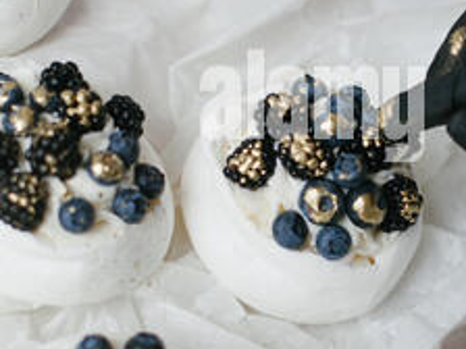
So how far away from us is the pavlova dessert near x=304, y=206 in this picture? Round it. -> 0.78m
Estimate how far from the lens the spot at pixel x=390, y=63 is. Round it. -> 0.87m
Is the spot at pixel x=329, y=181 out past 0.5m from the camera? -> yes
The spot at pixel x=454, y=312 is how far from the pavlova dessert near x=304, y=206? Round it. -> 0.08m
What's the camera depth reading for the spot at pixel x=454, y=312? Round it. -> 0.80m
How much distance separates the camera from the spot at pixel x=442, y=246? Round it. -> 0.82m
